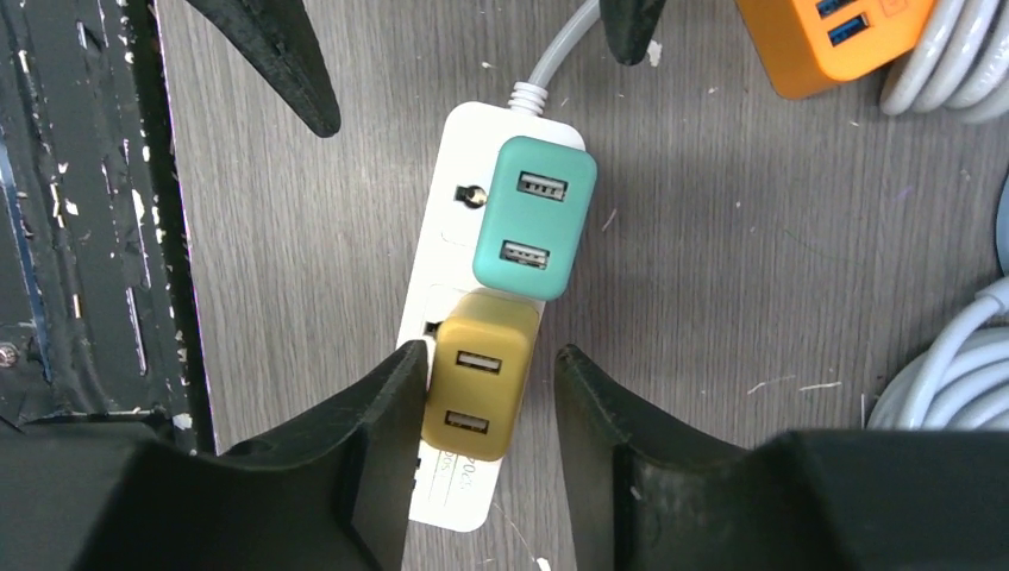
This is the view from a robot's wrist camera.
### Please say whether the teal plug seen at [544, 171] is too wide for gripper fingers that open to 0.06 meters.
No.

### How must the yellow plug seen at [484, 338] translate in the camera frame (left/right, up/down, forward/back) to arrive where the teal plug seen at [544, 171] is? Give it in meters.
0.015 to the right / 0.041 up / 0.005 back

